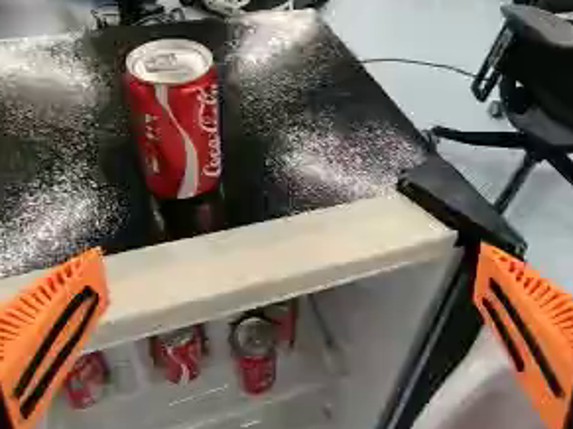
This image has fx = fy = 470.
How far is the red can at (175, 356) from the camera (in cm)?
57.6
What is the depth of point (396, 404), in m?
0.50
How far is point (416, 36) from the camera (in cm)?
241.0
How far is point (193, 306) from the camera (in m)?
0.28
